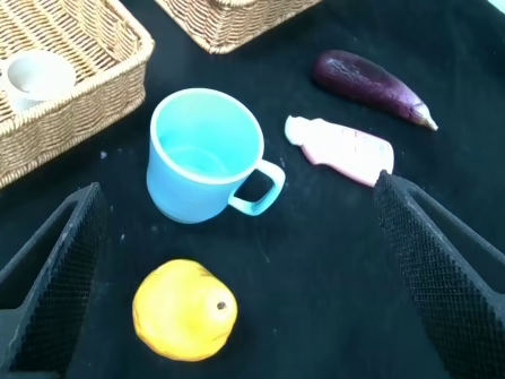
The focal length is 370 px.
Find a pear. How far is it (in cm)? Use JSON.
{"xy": [183, 309], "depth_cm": 22.9}
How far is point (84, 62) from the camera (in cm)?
36.1
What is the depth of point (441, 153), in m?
0.440
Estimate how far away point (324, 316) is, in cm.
31.7
